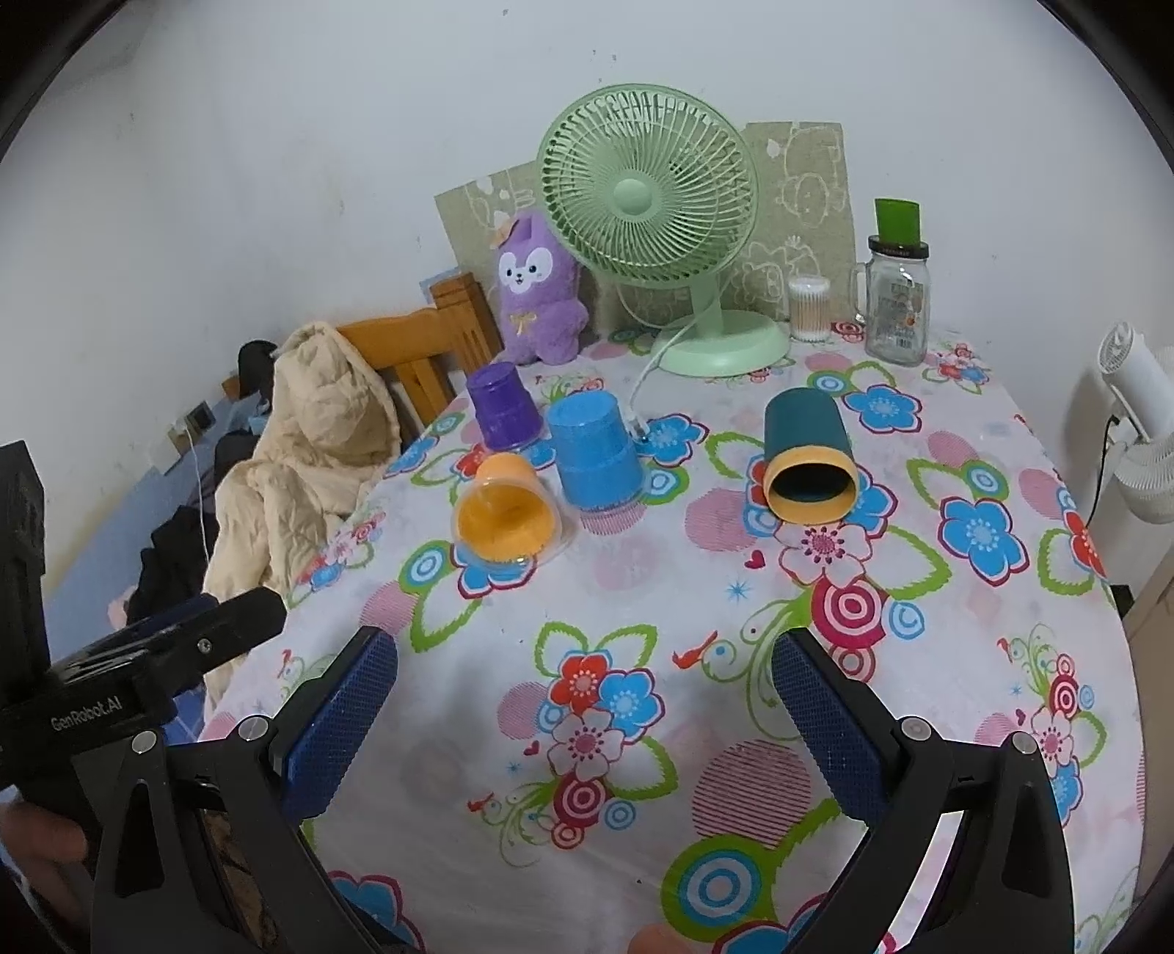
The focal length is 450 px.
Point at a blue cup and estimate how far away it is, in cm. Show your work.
Position in the image: (596, 461)
Opposite edges: (578, 393), (610, 507)
Size in the image = sqrt((610 - 578)^2 + (507 - 393)^2) = 118 px
Real size: about 9.1 cm
Distance from the camera = focal length * real size / size in the image = 450 * 9.1 / 118 = 34.7 cm
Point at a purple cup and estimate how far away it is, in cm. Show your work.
Position in the image: (507, 415)
Opposite edges: (475, 414), (531, 398)
Size in the image = sqrt((531 - 475)^2 + (414 - 398)^2) = 58 px
Real size: about 5.8 cm
Distance from the camera = focal length * real size / size in the image = 450 * 5.8 / 58 = 45.0 cm
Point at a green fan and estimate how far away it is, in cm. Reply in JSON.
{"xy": [646, 177], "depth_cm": 31.4}
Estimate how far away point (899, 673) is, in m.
0.191
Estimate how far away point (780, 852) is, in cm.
14.7
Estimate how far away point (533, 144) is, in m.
0.481
